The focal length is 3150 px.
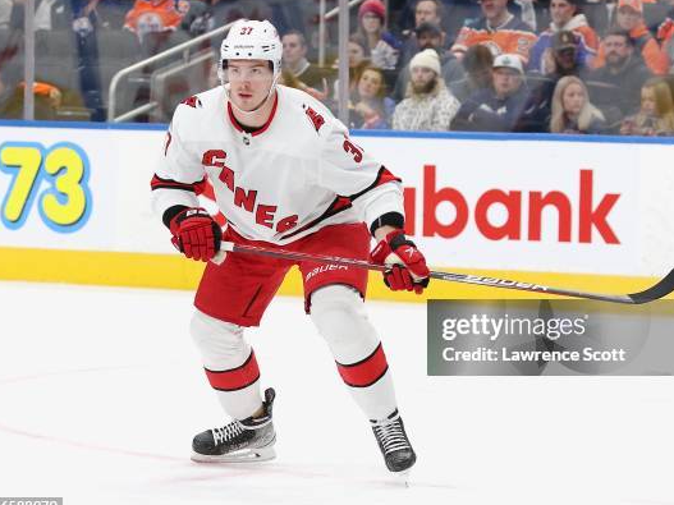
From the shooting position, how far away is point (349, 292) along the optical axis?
7721 mm

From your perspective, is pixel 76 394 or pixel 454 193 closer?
pixel 76 394

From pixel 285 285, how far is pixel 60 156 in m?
1.43

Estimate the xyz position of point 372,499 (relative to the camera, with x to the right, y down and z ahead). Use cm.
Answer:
(8, 57, 732)

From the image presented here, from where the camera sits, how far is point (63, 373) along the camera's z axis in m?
10.7

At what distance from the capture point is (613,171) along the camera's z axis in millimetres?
13144

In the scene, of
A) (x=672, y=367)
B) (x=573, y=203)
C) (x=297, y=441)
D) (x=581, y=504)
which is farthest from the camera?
(x=573, y=203)

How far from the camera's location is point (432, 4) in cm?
1365

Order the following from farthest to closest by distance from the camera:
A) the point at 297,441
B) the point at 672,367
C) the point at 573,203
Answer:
the point at 573,203
the point at 672,367
the point at 297,441

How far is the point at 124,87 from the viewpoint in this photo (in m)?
14.8

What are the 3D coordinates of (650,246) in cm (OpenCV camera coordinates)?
(129, -3, 1301)

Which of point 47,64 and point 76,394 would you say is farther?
point 47,64

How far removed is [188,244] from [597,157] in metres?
5.67

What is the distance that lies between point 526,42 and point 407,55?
0.64 m

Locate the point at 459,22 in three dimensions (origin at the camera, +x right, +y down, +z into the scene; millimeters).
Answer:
(531, -995, 13628)

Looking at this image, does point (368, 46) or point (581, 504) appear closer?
point (581, 504)

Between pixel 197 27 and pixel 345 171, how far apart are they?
22.7ft

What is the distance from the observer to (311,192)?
25.7ft

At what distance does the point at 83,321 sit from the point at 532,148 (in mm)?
2083

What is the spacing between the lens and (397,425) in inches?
309

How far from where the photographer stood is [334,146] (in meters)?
7.75

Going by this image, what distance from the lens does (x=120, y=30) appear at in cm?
1482

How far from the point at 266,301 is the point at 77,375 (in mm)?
2601
